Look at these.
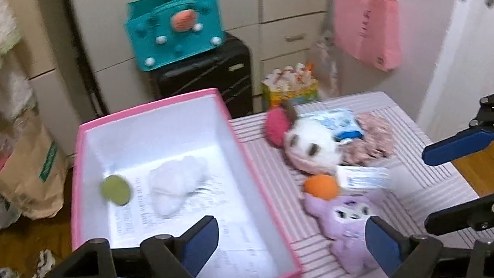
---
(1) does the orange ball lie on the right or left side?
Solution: Right.
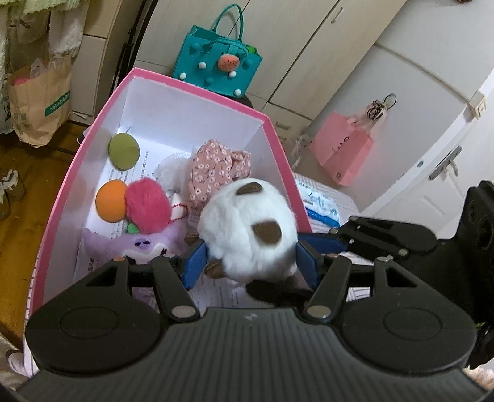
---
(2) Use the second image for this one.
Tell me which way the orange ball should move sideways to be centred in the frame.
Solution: Right.
